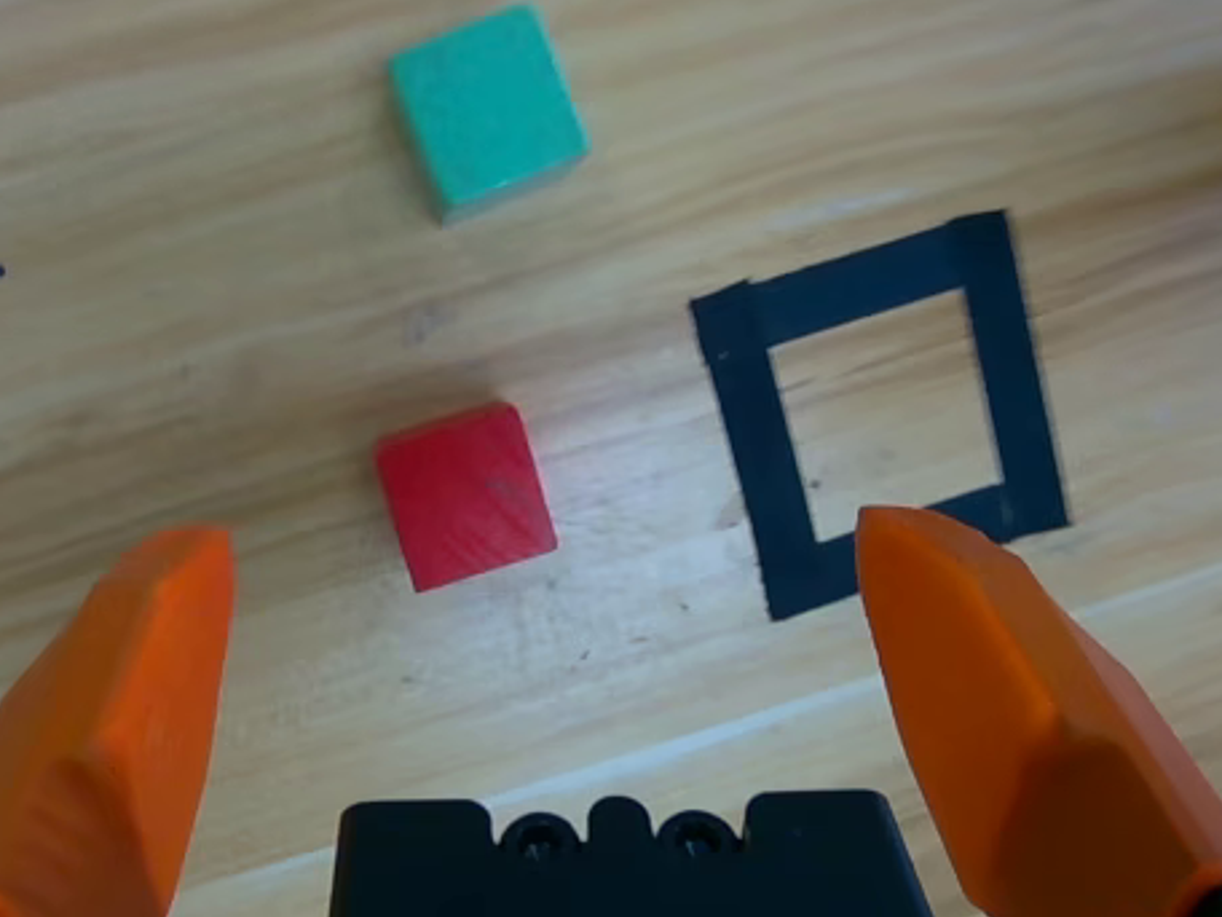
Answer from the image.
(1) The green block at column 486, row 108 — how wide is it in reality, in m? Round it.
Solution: Probably around 0.04 meters.
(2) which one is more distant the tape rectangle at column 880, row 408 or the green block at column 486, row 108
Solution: That would be the tape rectangle.
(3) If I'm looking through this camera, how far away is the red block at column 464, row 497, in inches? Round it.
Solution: It's roughly 11 inches from the lens.
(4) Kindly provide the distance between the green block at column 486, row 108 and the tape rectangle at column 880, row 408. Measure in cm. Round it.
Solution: Best guess: 15 centimeters.
